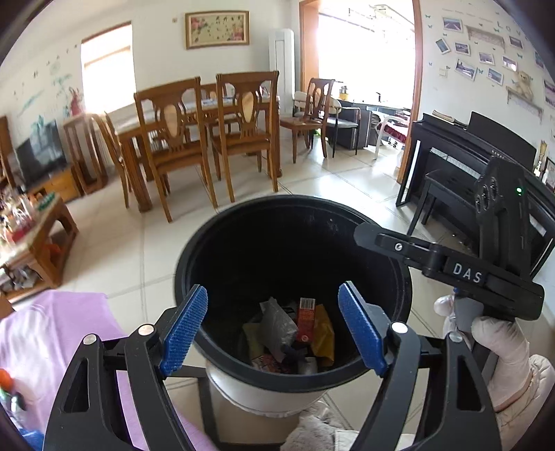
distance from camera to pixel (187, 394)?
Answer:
Roughly 2.0 ft.
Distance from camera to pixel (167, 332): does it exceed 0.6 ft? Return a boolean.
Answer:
false
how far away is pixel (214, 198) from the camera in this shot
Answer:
Around 5.3 ft.
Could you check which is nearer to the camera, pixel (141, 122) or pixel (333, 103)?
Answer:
Should be pixel (141, 122).
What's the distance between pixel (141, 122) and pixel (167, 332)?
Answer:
Around 4.7 ft.
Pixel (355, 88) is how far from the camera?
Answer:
Roughly 10.6 ft.
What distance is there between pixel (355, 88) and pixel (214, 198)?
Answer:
Roughly 11.9 ft.
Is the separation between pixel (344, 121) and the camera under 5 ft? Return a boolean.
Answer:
false
